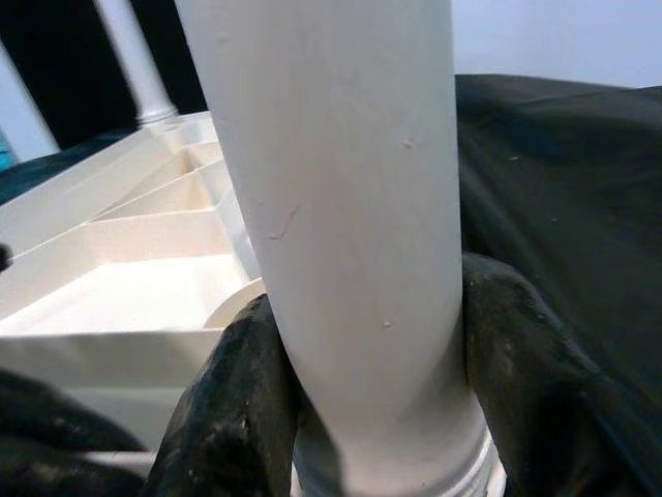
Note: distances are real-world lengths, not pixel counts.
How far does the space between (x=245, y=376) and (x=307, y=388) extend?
0.01 metres

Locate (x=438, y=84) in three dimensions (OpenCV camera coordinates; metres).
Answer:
(0.015, -0.022, 0.059)

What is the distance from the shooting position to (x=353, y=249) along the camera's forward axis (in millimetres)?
60

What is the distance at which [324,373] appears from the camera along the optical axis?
0.07 meters

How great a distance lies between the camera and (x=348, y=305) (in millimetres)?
63

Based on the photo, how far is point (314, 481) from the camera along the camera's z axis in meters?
0.08

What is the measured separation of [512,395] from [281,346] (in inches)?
1.50

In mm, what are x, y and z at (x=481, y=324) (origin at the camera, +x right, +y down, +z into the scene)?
(26, 14, 71)

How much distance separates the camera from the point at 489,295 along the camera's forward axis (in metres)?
0.07

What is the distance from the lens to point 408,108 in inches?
2.24

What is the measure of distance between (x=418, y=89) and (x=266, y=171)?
0.078ft

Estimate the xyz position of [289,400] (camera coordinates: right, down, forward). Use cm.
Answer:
(-0.8, 2.8, 7.4)

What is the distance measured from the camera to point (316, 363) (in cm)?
7.0

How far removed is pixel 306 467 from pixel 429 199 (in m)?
0.06

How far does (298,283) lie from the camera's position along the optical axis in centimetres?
6.4

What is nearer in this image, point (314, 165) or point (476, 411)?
point (314, 165)

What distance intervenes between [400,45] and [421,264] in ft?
0.10

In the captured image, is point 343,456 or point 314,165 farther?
point 343,456

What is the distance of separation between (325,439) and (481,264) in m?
0.04

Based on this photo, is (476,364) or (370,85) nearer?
(370,85)

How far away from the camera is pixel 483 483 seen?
85 mm
